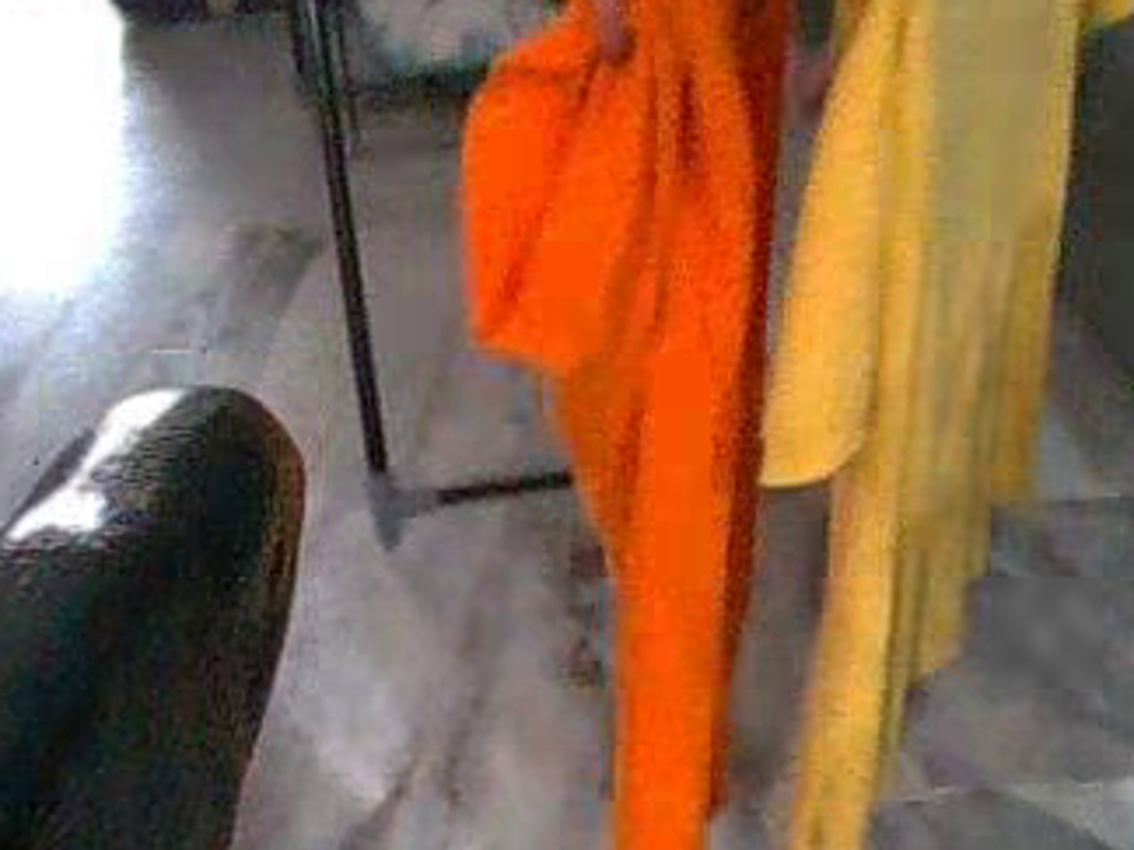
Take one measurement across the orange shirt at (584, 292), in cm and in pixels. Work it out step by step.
Physical size ≈ 11.4 cm
Edge pixels: (470, 278), (762, 315)
Size in the image = √((762 − 470)² + (315 − 278)²) = 294 px
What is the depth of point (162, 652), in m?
0.075
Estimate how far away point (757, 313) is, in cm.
56.1
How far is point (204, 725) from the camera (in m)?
0.082
